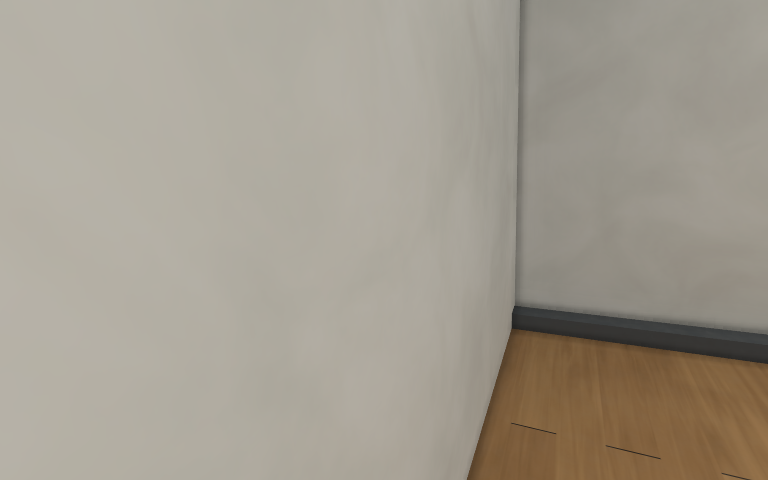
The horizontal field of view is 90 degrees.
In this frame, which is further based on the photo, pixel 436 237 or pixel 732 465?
pixel 732 465

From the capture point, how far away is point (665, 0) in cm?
134.9

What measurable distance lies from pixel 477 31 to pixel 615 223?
3.593ft

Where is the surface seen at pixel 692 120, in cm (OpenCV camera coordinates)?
(112.3, -43.5, 140.2)

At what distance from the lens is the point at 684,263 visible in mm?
1525

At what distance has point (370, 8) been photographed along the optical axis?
0.430 metres

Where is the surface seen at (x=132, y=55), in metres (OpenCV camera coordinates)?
(-0.132, -0.096, 0.201)

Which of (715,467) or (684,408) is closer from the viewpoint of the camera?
(715,467)

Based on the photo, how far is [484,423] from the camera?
121.9 centimetres

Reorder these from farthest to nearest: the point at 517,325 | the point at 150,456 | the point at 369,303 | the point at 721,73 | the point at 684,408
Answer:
the point at 517,325 → the point at 721,73 → the point at 684,408 → the point at 369,303 → the point at 150,456

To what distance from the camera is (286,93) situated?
31.1cm

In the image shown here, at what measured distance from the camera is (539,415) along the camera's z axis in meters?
1.236

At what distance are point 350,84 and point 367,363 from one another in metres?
0.317

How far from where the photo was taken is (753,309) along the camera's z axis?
4.821 feet

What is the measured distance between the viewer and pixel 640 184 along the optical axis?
1.520 metres

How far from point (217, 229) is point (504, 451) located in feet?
3.758

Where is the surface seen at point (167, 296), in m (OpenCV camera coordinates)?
(-0.127, 0.033, 0.226)

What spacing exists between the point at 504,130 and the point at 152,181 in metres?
1.290

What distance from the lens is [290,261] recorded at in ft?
1.067

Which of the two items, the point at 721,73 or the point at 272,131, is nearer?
the point at 272,131

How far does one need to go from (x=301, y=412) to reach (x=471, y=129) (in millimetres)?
735

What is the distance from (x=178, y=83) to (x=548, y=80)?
1.647 metres

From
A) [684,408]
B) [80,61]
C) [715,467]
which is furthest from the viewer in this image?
[684,408]
